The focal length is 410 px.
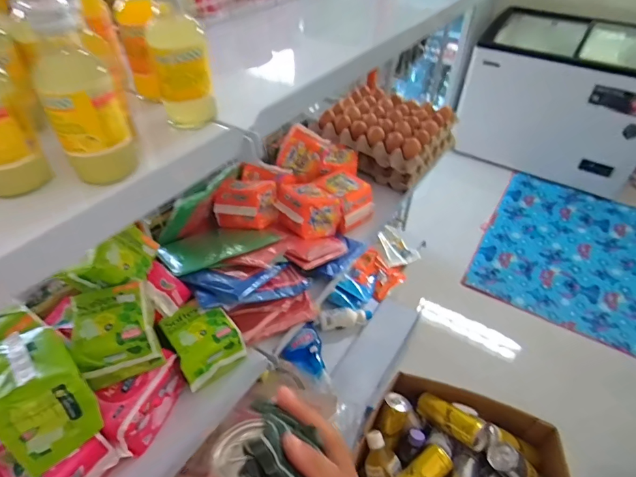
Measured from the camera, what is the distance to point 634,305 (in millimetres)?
1880

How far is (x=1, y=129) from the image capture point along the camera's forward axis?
27.6cm

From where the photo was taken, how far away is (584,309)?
186.9 cm

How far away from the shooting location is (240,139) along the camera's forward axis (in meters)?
0.39

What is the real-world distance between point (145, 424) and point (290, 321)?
10.10 inches

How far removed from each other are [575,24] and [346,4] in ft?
6.37

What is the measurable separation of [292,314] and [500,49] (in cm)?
228.2

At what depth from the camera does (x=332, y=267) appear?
765 mm

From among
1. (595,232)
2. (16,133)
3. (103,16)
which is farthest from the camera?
(595,232)

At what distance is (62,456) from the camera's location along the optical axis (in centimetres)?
44.9

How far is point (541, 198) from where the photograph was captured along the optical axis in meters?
2.48

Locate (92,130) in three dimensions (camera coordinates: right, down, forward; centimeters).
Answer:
(-16.4, -7.9, 28.9)

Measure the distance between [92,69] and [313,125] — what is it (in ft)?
2.66

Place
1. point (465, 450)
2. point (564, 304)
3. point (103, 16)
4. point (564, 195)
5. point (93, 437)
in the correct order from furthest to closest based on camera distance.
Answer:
point (564, 195)
point (564, 304)
point (465, 450)
point (93, 437)
point (103, 16)

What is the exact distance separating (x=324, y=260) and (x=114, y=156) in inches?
18.22

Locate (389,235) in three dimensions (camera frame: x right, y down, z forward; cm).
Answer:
(23.9, -1.0, 138.2)

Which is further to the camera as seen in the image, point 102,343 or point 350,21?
point 350,21

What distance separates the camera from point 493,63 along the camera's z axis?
235.5 centimetres

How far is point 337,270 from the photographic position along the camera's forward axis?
765mm

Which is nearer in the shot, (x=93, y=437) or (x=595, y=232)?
(x=93, y=437)

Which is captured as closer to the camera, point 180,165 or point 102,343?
point 180,165

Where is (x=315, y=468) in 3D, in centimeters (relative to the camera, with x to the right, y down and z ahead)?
(-0.2, 13.4, 23.6)

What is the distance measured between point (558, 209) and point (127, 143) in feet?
8.48
